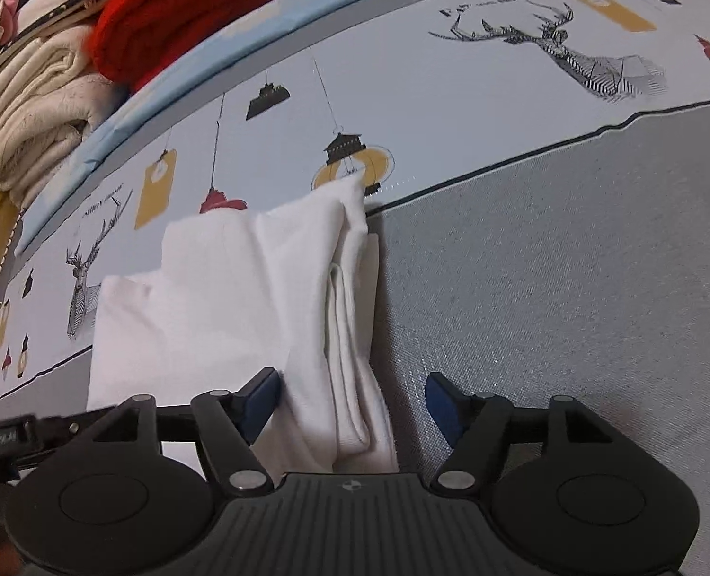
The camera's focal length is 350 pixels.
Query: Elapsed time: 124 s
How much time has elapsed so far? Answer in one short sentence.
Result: The elapsed time is 124 seconds.
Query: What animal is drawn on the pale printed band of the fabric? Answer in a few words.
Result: A deer with antlers
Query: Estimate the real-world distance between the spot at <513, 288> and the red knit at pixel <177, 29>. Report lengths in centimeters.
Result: 78.7
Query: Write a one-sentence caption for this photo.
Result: A black gripper hovers over a folded white cloth lying on a grey bedspread with a deer-and-lantern print.
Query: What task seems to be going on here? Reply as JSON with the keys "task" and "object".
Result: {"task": "handling or folding cloth", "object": "white cloth"}
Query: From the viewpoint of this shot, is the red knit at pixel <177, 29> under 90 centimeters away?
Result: yes
